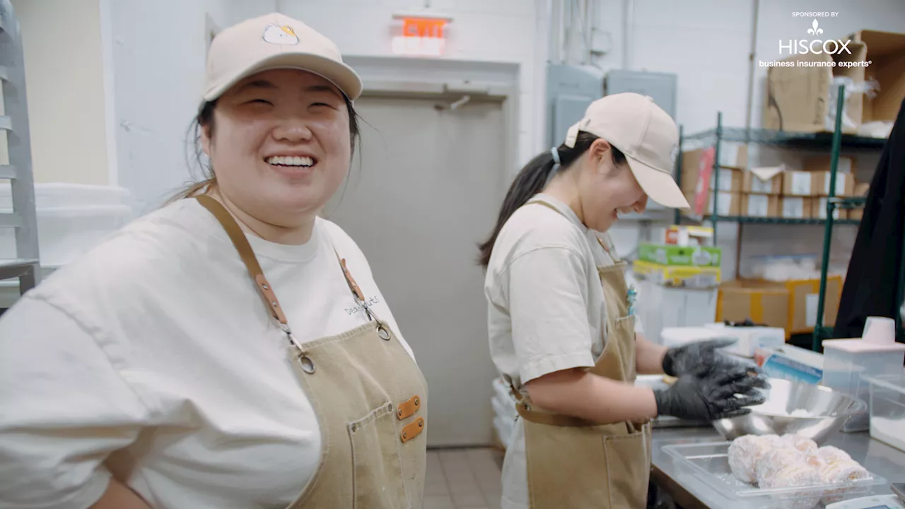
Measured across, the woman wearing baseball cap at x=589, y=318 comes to 16.3 inches.
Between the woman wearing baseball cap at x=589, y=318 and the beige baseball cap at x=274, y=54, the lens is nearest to the beige baseball cap.
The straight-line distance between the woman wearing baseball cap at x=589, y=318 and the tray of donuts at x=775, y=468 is 15.3 inches.
